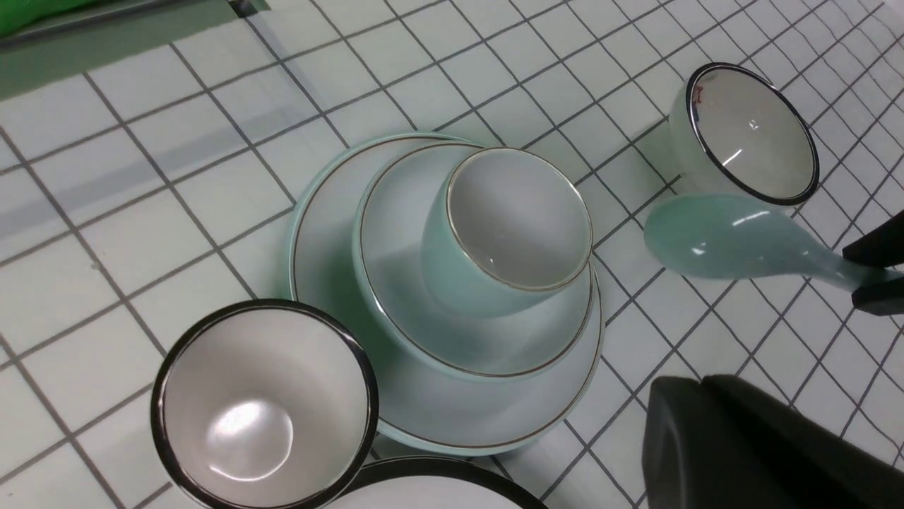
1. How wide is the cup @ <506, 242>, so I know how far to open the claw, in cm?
7.6 cm.
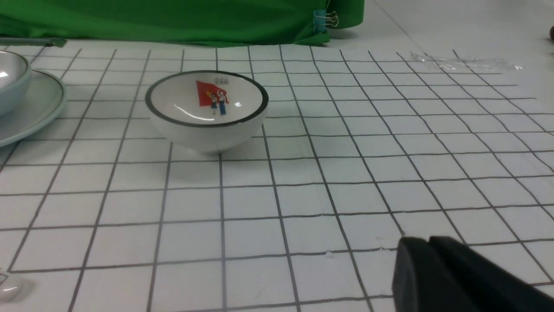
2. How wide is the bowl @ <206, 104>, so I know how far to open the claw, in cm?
10.7 cm.
